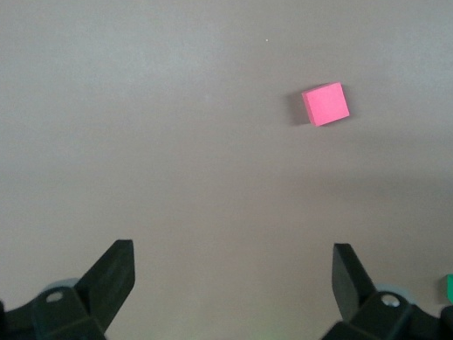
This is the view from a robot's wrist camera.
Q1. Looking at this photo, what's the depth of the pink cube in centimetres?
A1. 57.0 centimeters

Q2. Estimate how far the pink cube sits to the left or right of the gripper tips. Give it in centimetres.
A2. 12.8 centimeters right

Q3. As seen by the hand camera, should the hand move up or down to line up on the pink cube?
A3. Up

